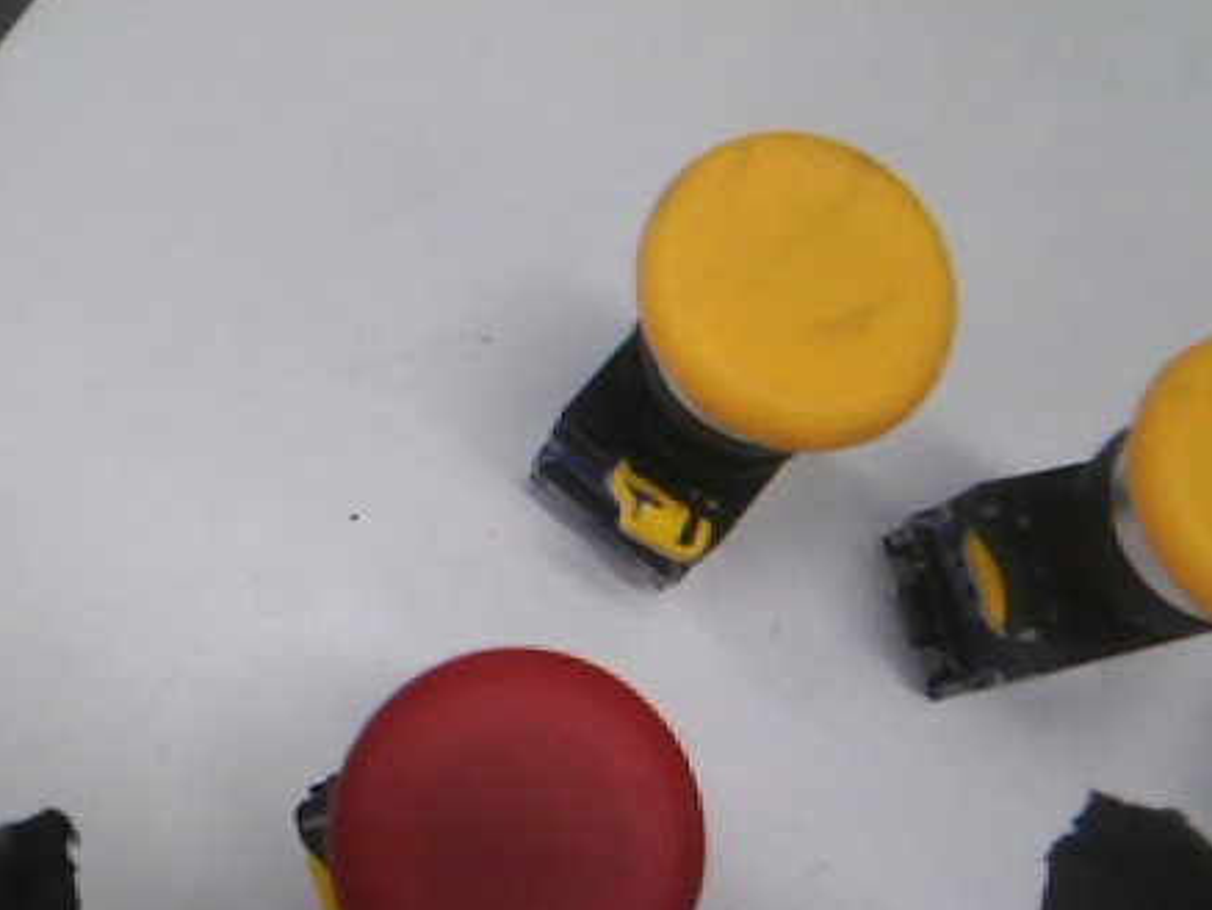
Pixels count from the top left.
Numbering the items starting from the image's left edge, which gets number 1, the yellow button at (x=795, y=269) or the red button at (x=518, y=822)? the red button
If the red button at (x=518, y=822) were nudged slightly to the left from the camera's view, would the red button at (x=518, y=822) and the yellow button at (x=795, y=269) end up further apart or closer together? further apart
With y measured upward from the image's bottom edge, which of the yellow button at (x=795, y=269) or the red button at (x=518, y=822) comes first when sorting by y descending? the yellow button
